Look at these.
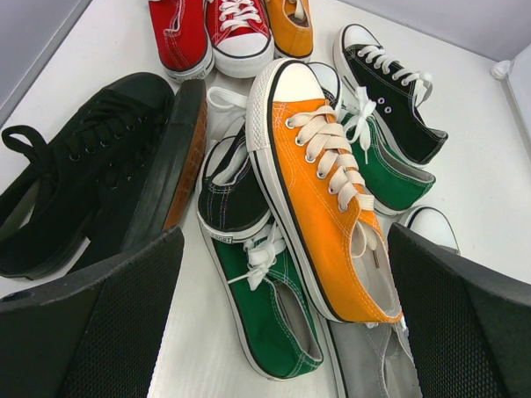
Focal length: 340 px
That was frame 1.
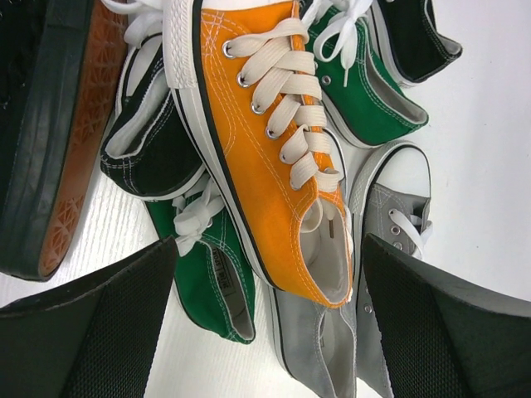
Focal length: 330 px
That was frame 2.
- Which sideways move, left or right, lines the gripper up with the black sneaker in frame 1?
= right
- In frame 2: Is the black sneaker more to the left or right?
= left
